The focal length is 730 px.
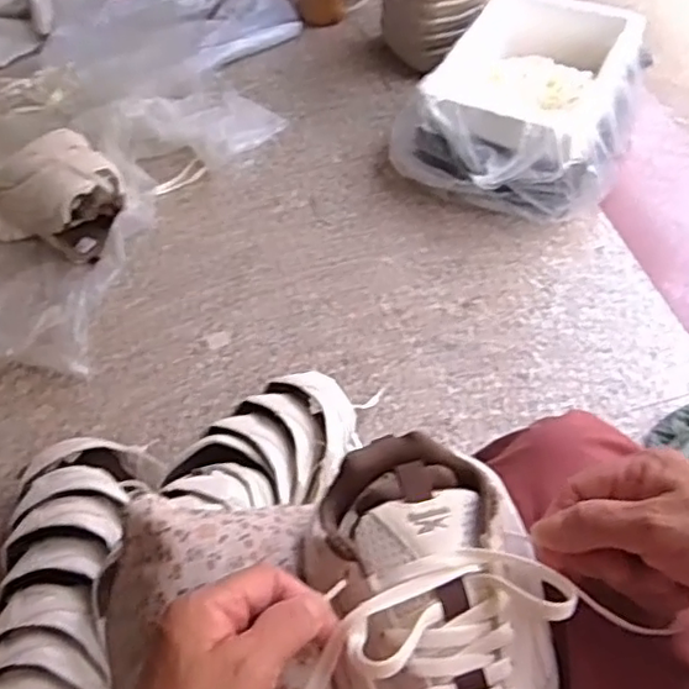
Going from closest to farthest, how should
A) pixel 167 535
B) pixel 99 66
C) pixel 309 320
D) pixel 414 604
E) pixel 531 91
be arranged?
pixel 414 604
pixel 167 535
pixel 309 320
pixel 531 91
pixel 99 66

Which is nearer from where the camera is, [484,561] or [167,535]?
[484,561]

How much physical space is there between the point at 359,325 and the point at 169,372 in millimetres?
272

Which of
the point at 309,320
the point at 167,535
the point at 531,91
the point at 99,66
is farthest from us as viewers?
the point at 99,66

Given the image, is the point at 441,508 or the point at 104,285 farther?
the point at 104,285

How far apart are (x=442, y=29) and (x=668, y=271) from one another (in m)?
0.610

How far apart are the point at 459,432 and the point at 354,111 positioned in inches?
27.39

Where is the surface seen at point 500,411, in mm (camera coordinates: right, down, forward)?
(202, 86, 941)

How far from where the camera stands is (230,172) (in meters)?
1.243

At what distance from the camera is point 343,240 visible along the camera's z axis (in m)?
1.139

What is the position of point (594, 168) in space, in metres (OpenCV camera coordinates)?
(0.356, -0.251, 1.030)

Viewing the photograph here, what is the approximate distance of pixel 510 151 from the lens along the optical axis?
1.052 meters

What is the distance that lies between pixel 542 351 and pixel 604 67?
0.505m

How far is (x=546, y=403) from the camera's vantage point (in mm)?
941

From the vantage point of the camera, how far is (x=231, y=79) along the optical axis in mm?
1396

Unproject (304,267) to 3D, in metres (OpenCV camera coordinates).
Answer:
(-0.060, -0.118, 1.116)

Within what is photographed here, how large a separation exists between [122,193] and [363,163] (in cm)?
39.6

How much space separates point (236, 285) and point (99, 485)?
39.2cm

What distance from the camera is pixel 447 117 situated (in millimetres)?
1078

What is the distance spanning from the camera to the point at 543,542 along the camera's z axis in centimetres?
36.4

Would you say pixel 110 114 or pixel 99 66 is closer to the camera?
pixel 110 114

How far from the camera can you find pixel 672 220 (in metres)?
1.131

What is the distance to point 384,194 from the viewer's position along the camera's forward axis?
1192mm
